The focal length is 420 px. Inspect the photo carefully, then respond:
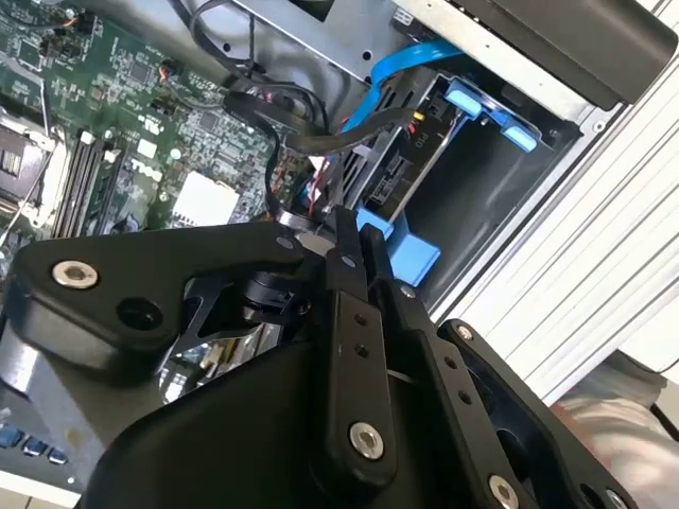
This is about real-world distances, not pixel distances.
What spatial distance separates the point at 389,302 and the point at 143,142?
298 millimetres

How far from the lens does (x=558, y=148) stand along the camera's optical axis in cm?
19.6

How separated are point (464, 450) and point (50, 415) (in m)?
0.07

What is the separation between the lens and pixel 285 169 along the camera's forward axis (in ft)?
1.09

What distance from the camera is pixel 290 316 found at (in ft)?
0.37

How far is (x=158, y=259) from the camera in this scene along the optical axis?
0.08 m

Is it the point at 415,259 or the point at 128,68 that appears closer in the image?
the point at 415,259

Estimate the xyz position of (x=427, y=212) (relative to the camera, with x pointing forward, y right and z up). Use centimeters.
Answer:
(30.1, 6.4, 2.9)

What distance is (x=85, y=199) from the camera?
13.54 inches

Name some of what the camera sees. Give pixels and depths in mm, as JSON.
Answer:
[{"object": "disk", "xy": [398, 171], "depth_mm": 211}]

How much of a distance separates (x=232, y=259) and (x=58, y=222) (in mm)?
352

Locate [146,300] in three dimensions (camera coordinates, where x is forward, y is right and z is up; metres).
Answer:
(0.074, -0.034, -0.008)

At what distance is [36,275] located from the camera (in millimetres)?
66

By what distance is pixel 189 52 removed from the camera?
1.046ft

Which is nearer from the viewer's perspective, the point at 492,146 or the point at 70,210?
the point at 492,146

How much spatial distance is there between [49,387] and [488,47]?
179 millimetres

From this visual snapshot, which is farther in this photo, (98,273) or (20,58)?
(20,58)

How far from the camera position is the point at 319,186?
0.955 feet
